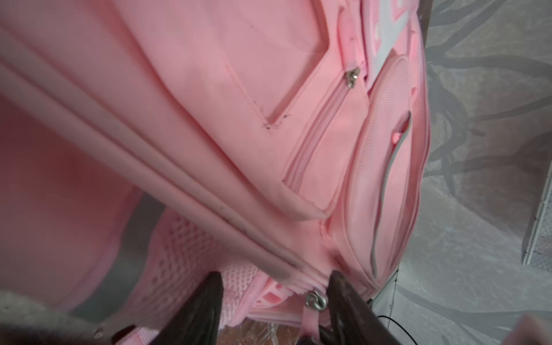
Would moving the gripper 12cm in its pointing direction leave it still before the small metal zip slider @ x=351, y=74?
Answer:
No
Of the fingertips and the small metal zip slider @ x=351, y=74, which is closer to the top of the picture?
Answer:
The small metal zip slider @ x=351, y=74
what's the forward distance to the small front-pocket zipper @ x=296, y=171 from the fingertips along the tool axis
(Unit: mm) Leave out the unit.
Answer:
25
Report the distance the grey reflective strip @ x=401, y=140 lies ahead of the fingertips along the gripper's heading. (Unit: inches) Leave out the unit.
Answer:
5.5
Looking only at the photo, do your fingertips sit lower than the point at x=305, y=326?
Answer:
No
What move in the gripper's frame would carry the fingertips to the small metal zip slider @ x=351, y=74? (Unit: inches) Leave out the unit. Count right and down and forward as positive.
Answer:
+2.0, -3.3, +3.0
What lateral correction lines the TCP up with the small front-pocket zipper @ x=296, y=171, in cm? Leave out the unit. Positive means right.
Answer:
+1.1
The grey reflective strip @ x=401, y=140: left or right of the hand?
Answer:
right
